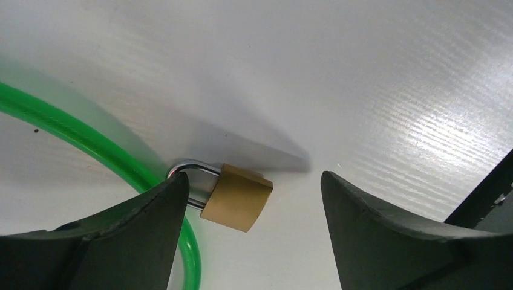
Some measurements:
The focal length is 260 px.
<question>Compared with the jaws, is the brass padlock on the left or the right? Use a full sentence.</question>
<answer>With the gripper as reference, the brass padlock sits to the left.</answer>
